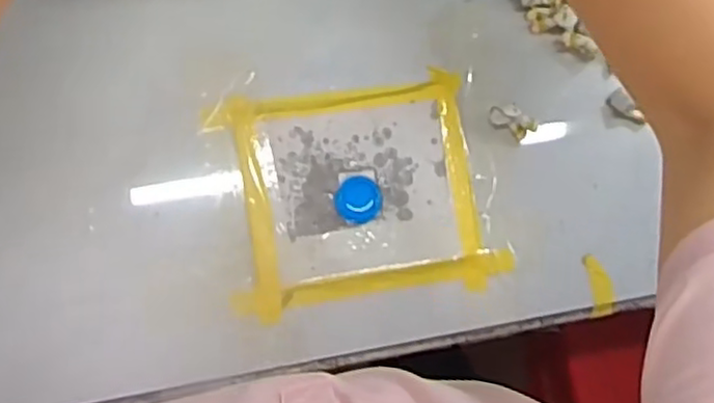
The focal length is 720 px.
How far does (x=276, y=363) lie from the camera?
451mm

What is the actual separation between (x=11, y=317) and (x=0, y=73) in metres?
0.15

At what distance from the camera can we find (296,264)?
45.8 centimetres

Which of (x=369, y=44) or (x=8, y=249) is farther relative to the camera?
(x=369, y=44)

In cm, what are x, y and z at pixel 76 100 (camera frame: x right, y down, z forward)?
(-17.4, -6.3, 44.6)

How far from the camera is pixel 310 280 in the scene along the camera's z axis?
45.8 cm

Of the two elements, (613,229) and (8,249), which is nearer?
(8,249)

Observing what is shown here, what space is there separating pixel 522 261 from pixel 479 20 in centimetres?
16.9

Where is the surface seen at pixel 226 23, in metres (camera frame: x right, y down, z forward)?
(-0.084, -0.114, 0.462)

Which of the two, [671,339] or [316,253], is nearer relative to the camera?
[671,339]

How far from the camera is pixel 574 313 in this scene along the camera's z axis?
0.49 m

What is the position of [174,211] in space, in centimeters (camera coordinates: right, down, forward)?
(-11.6, 0.6, 45.7)

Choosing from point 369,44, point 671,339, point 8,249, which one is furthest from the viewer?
point 369,44

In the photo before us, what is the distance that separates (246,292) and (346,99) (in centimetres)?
14.1

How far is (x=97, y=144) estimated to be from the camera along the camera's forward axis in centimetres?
45.0

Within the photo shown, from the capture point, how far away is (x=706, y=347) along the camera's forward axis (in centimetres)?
25.6

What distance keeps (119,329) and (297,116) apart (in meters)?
0.17

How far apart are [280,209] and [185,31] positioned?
128mm

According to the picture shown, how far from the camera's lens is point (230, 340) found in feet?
1.48

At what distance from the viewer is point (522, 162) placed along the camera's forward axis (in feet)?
1.61

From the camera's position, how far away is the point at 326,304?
0.46 m

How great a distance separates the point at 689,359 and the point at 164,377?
31.0 centimetres

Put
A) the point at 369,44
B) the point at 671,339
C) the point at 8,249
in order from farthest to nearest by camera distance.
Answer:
1. the point at 369,44
2. the point at 8,249
3. the point at 671,339
